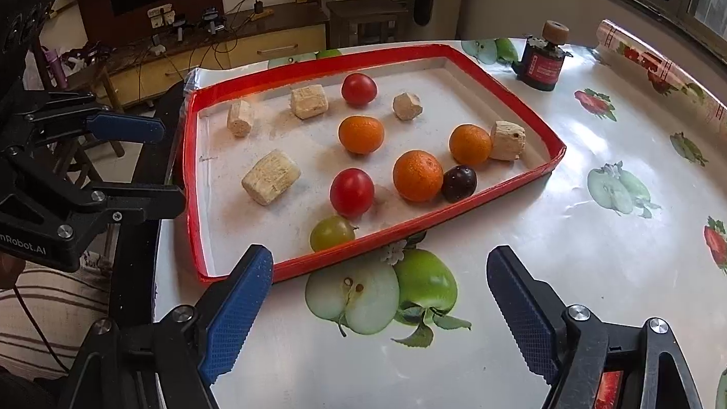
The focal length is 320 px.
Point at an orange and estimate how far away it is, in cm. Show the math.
Position in the image: (416, 172)
Edges: (418, 150), (418, 201)
Apparent span = 201 - 150 = 51 px
True span ≈ 3.5 cm
Depth = focal length × true span / apparent span = 320 × 3.5 / 51 = 22.0 cm
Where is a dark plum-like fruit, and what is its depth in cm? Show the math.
Position in the image: (459, 186)
Edges: (441, 190), (476, 175)
Apparent span = √((476 - 441)² + (190 - 175)²) = 38 px
True span ≈ 2.8 cm
Depth = focal length × true span / apparent span = 320 × 2.8 / 38 = 23.6 cm
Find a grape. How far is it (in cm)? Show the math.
Position in the image: (334, 230)
Edges: (309, 239), (351, 225)
Apparent span = √((351 - 309)² + (239 - 225)²) = 44 px
True span ≈ 2.7 cm
Depth = focal length × true span / apparent span = 320 × 2.7 / 44 = 19.6 cm
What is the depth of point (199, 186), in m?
0.221
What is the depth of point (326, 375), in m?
0.141
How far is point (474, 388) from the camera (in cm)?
13.6
